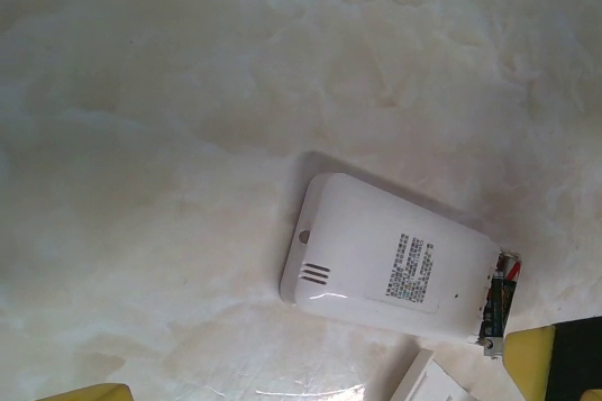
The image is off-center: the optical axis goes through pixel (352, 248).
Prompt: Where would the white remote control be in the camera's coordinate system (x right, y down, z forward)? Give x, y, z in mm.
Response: (12, 5, 172)

